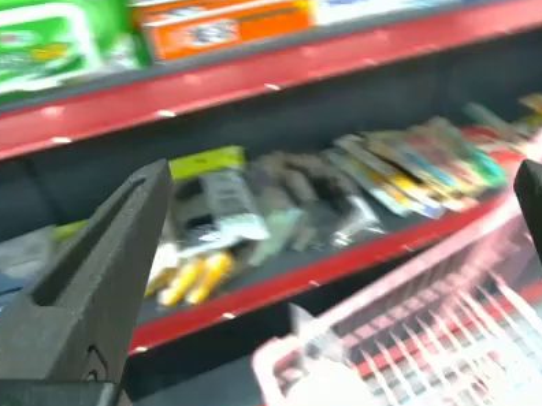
real distance point column 526, row 74 to point column 244, row 86 - 86.3 cm
camera-to-point column 15, row 198 distance - 82.6 cm
point-to-point distance point column 56, row 101–the wet wipes at column 6, row 21 - 8.2 cm
